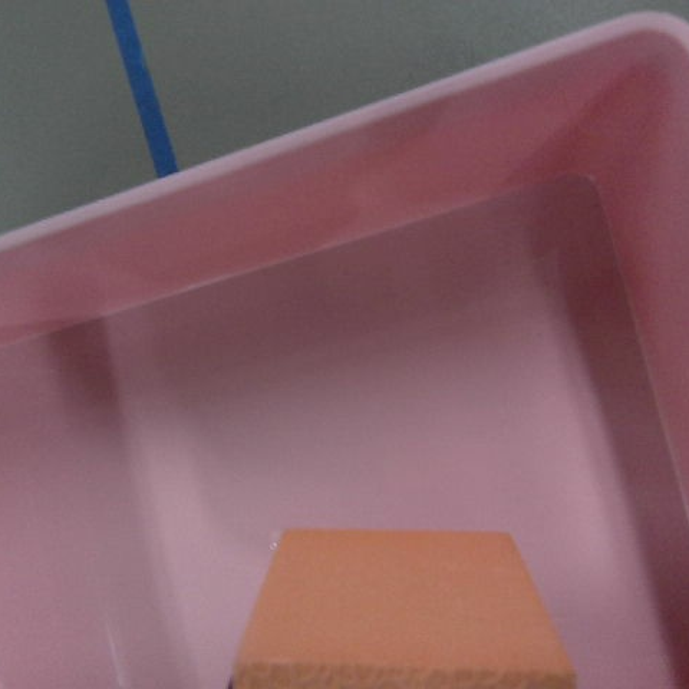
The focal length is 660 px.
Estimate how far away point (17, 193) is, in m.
0.303
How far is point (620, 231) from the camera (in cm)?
23.4
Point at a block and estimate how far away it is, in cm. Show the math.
Location: (358, 609)
Opposite edges: (254, 609), (544, 609)
Size in pixels = 544 - 254 = 290 px
Actual size ~ 4.4 cm
Depth = focal length * actual size / size in pixels = 660 * 4.4 / 290 = 10.0 cm
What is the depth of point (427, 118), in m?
0.165
